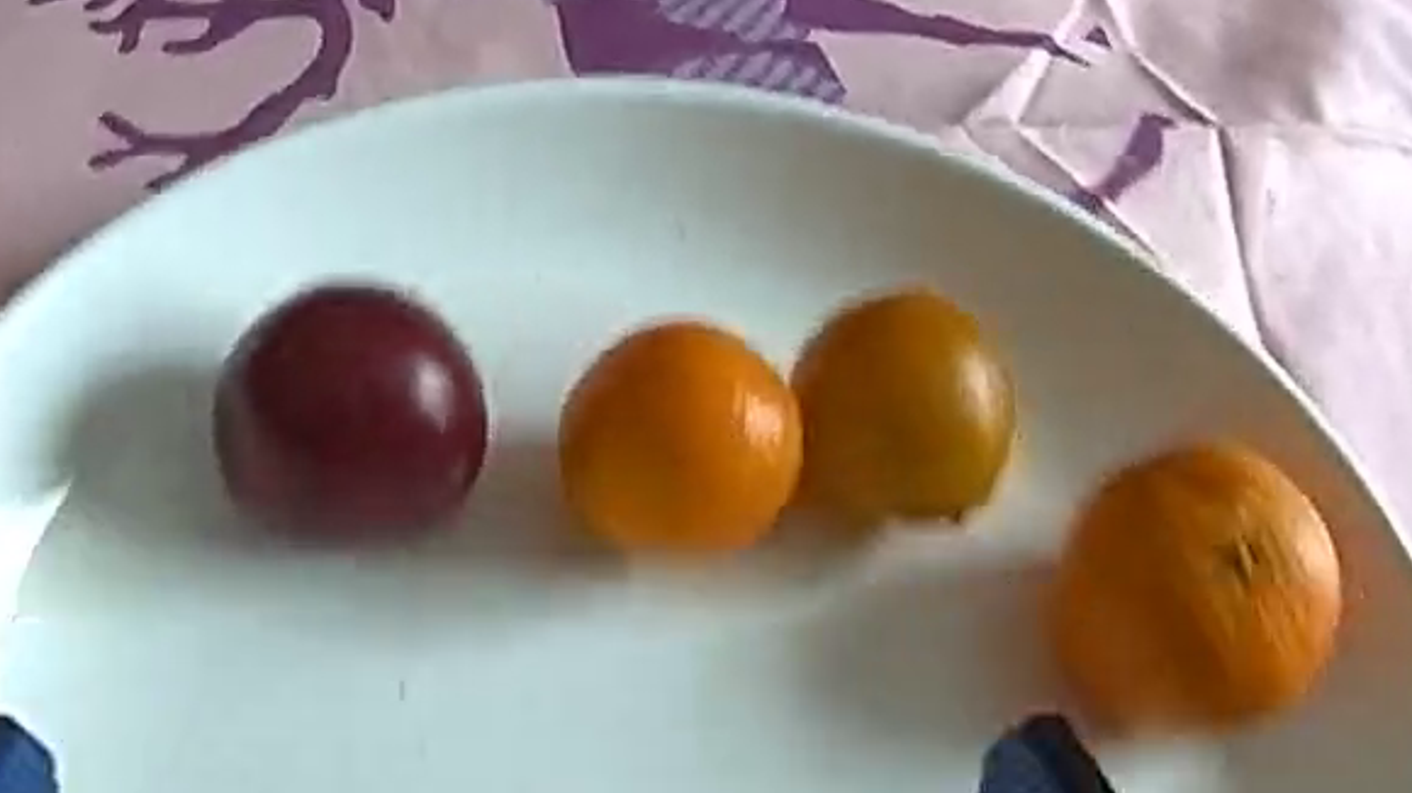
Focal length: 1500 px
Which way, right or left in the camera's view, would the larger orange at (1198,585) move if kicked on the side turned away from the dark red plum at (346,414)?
Left
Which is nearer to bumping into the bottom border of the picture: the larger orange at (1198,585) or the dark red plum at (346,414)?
The larger orange
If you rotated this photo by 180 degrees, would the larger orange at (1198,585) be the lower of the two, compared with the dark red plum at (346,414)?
No
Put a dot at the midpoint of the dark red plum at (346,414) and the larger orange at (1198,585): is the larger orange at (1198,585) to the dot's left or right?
Right
